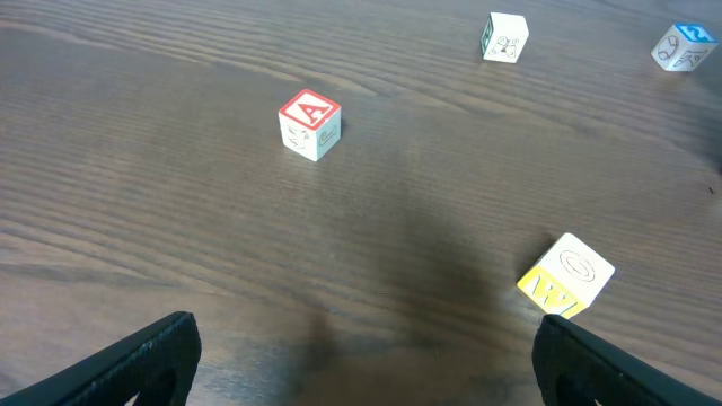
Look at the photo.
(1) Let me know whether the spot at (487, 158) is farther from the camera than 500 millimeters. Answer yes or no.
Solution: No
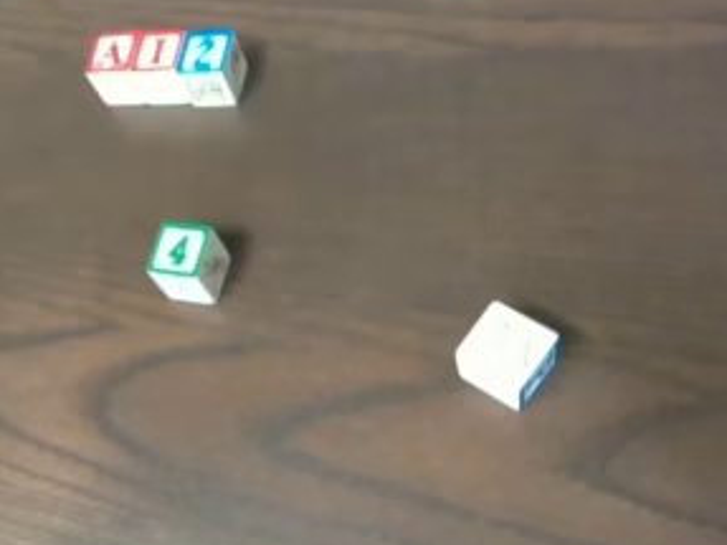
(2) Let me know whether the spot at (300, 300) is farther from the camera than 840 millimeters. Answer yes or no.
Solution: No
